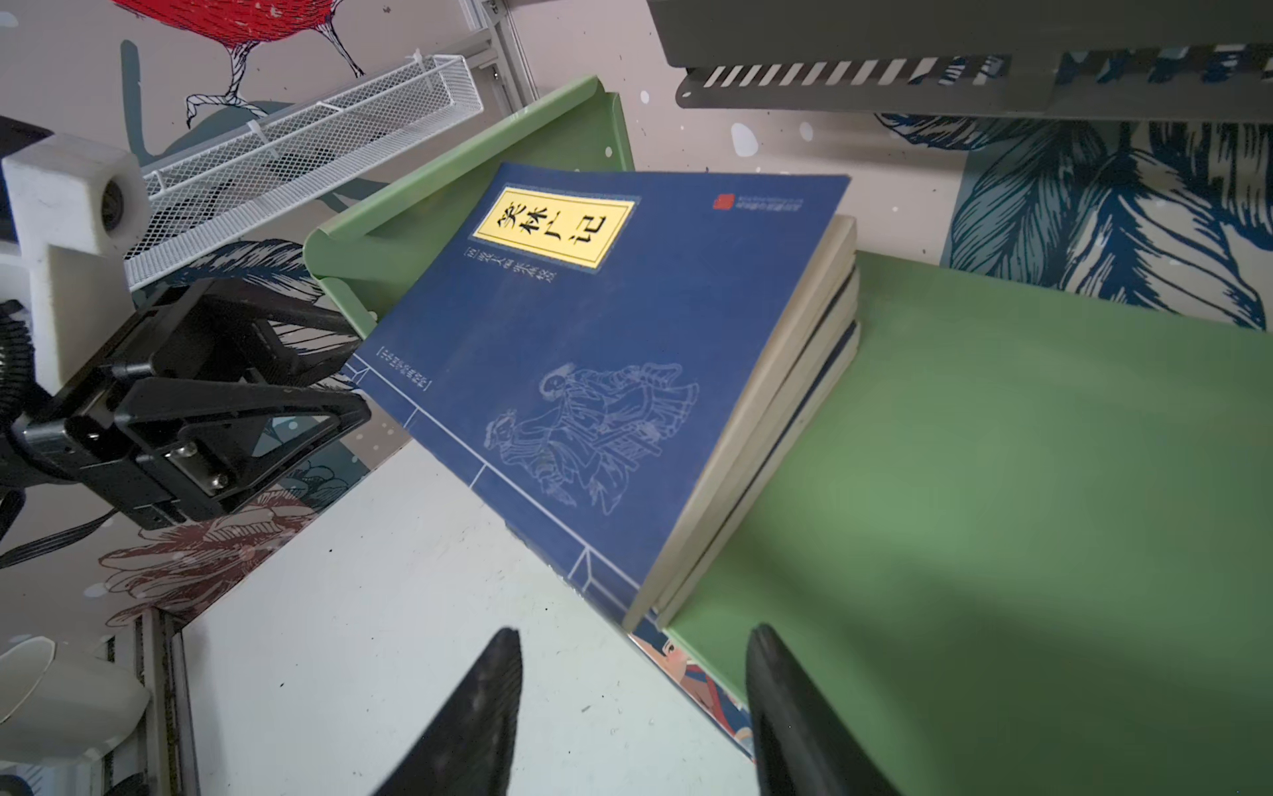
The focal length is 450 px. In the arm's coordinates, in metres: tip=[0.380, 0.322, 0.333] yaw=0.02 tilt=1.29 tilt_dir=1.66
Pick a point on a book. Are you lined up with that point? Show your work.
Book: pixel (612, 355)
Where the gripper would land, going straight down: (667, 706)
Offset right in the image ≈ -0.003 m
Offset up in the image ≈ 0.081 m
Image right, in the arm's axes = (cos(yaw), sin(yaw)) = (cos(0.02), sin(0.02)) = (1.000, 0.020)
Image up, in the arm's axes = (-sin(yaw), cos(yaw)) = (-0.020, 1.000)
Move = offset right × image right + offset up × image up = -0.003 × (1.000, 0.020) + 0.081 × (-0.020, 1.000) = (-0.005, 0.081) m
New position = tip + move = (0.380, 0.322) + (-0.005, 0.081) = (0.375, 0.403) m
Distance to move = √((-0.005)² + 0.081²) = 0.081 m
Lined up (within 0.02 m)? 0.081 ≥ 0.02, so no
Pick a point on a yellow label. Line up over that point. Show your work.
Yellow label: pixel (550, 225)
Where the gripper would land, going straight down: (667, 706)
Offset right in the image ≈ -0.029 m
Offset up in the image ≈ 0.157 m
Image right, in the arm's axes = (cos(yaw), sin(yaw)) = (cos(0.02), sin(0.02)) = (1.000, 0.020)
Image up, in the arm's axes = (-sin(yaw), cos(yaw)) = (-0.020, 1.000)
Move = offset right × image right + offset up × image up = -0.029 × (1.000, 0.020) + 0.157 × (-0.020, 1.000) = (-0.032, 0.156) m
New position = tip + move = (0.380, 0.322) + (-0.032, 0.156) = (0.348, 0.478) m
Distance to move = √((-0.032)² + 0.156²) = 0.159 m
Lined up before the move (within 0.02 m)? 0.159 ≥ 0.02, so no
